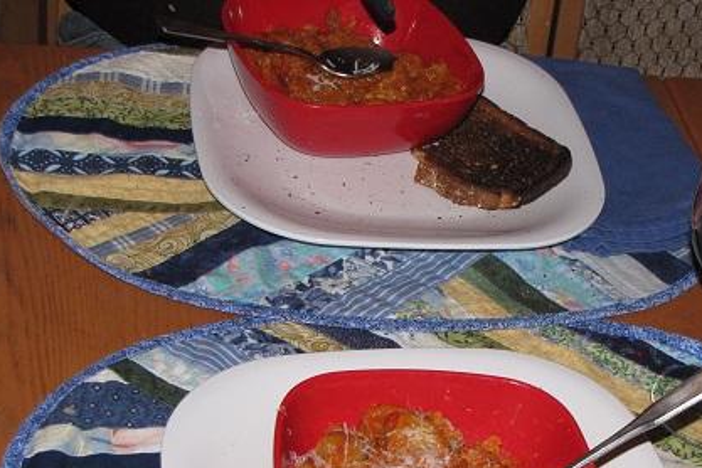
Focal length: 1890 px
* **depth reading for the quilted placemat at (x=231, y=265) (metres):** 1.128
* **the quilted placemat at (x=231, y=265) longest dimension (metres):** 0.424
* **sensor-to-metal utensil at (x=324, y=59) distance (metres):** 1.247
